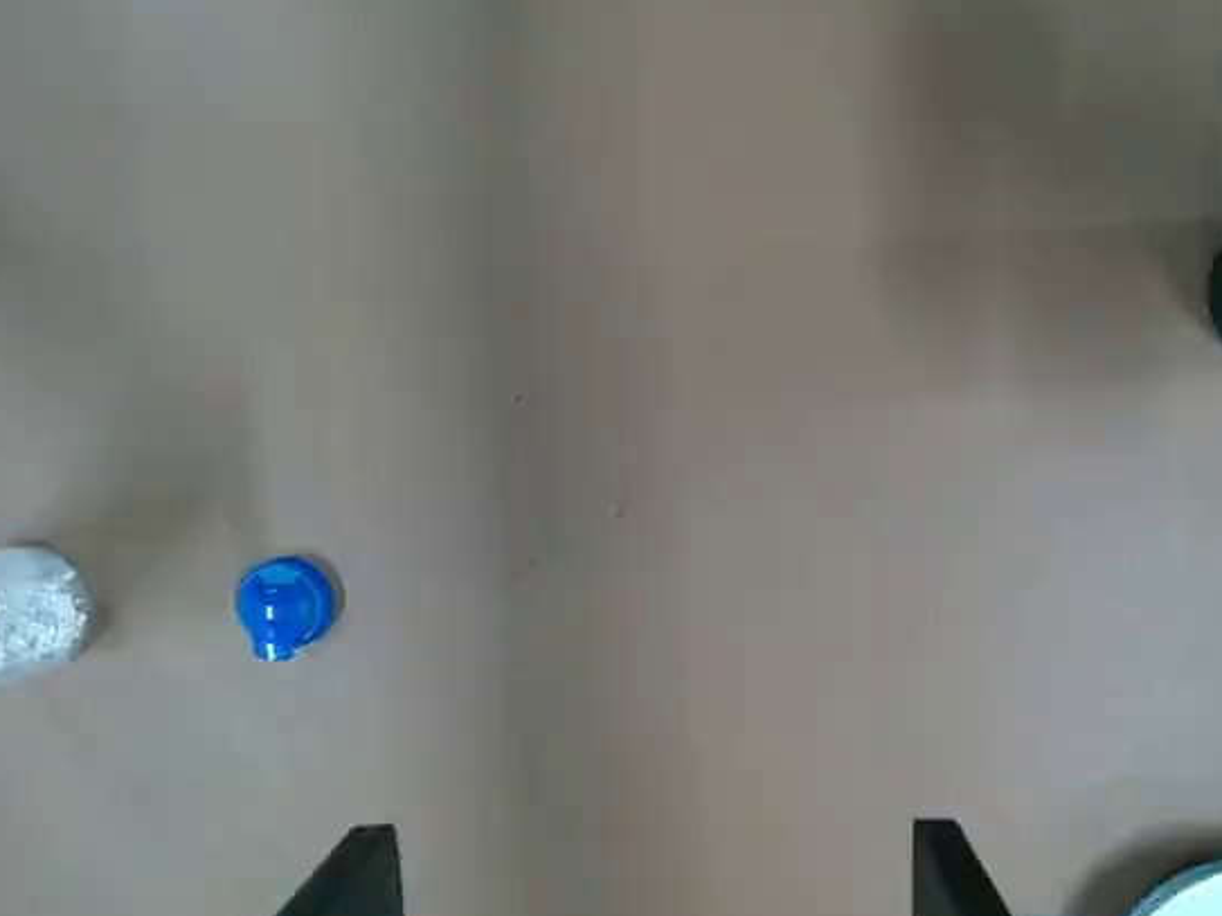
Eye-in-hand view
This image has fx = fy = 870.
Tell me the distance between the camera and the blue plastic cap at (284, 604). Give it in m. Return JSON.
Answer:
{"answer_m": 0.58}
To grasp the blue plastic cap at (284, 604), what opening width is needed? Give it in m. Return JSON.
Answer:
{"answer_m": 0.06}
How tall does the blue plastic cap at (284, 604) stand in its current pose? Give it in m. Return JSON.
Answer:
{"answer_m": 0.03}
